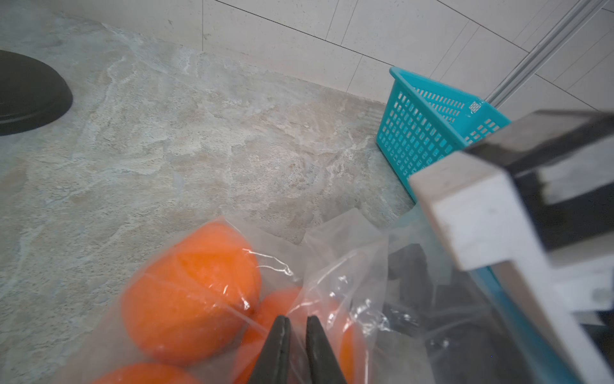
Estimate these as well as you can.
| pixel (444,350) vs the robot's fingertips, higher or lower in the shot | lower |
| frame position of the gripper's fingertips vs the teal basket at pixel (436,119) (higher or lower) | lower |
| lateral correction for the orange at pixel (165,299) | left |
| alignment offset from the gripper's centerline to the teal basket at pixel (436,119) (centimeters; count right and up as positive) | 16.8, 5.4 |
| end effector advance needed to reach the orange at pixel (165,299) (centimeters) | 2.6 |
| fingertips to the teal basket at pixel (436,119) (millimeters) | 275 |
